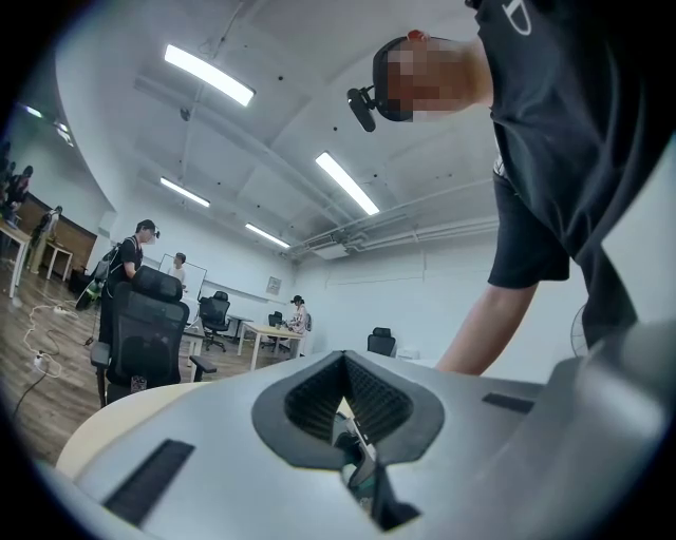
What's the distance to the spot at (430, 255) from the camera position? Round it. I'd say 116 inches.
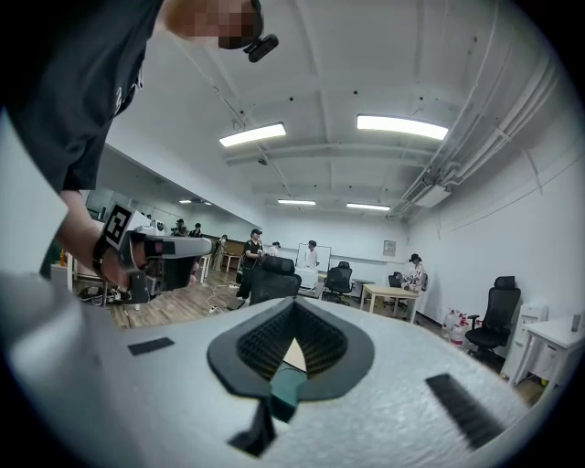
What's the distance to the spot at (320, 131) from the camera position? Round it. I'd say 98 inches.
